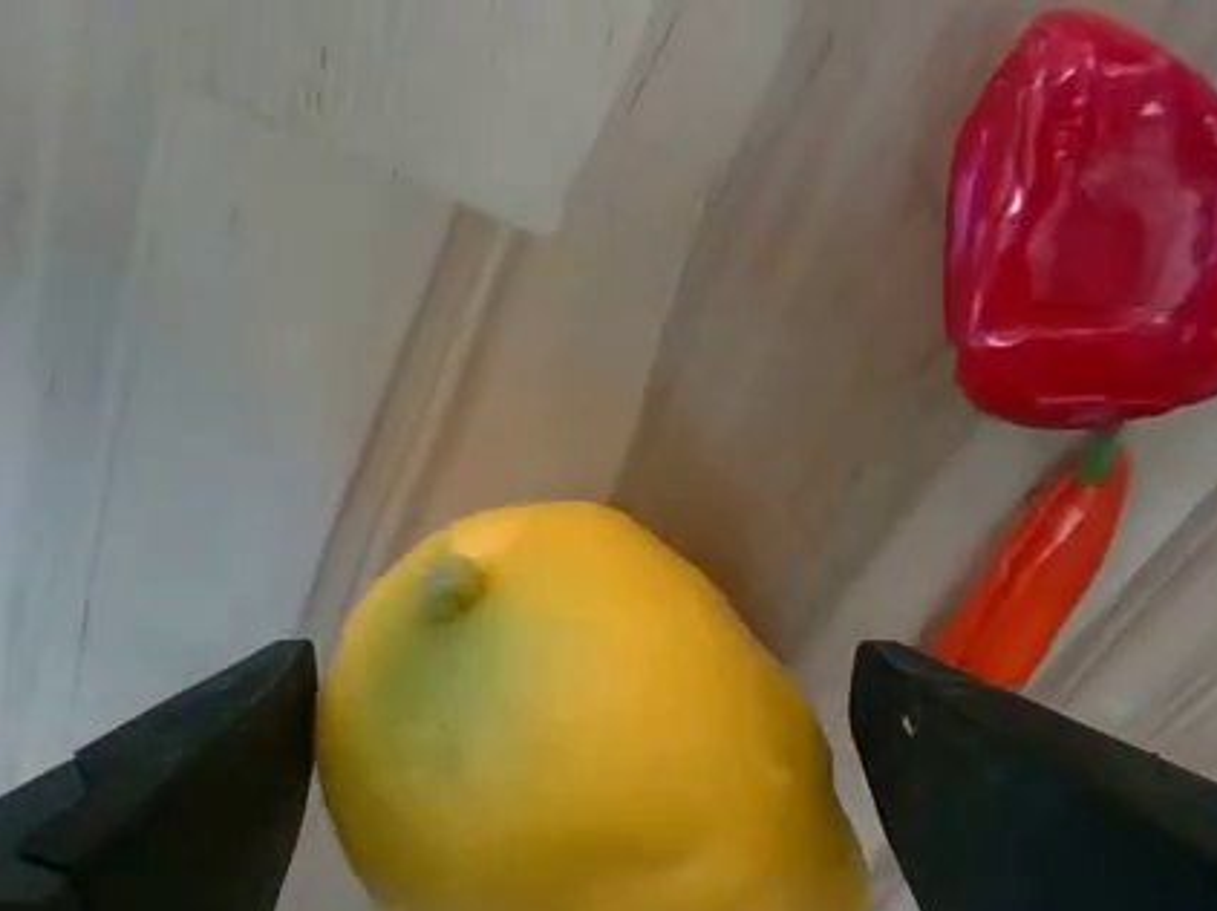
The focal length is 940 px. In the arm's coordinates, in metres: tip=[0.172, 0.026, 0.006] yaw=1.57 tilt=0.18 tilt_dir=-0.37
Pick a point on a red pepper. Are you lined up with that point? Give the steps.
Red pepper: pixel (1108, 223)
Going straight down, the gripper lands at: (597, 689)
Error right in the image ≈ 0.046 m
Error up in the image ≈ 0.052 m
Image right, in the arm's axes = (cos(yaw), sin(yaw)) = (cos(1.57), sin(1.57)) = (0.001, 1.000)
Image up, in the arm's axes = (-sin(yaw), cos(yaw)) = (-1.000, 0.001)
Move = error right * image right + error up * image up = 0.046 * (0.001, 1.000) + 0.052 * (-1.000, 0.001) = (-0.052, 0.046) m
Goal = tip + move = (0.172, 0.026) + (-0.052, 0.046) = (0.120, 0.072) m
Length of the move = sqrt((-0.052)^2 + 0.046^2) = 0.069 m
Lined up (within 0.02 m)? 0.069 >= 0.02, so no
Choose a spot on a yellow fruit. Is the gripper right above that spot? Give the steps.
Yellow fruit: pixel (586, 779)
Going straight down, the gripper lands at: (597, 689)
Error right in the image ≈ -0.002 m
Error up in the image ≈ 0.002 m
Image right, in the arm's axes = (cos(yaw), sin(yaw)) = (cos(1.57), sin(1.57)) = (0.001, 1.000)
Image up, in the arm's axes = (-sin(yaw), cos(yaw)) = (-1.000, 0.001)
Move = error right * image right + error up * image up = -0.002 * (0.001, 1.000) + 0.002 * (-1.000, 0.001) = (-0.002, -0.002) m
Goal = tip + move = (0.172, 0.026) + (-0.002, -0.002) = (0.170, 0.024) m
Length of the move = sqrt((-0.002)^2 + (-0.002)^2) = 0.003 m
Lined up (within 0.02 m)? 0.003 < 0.02, so yes
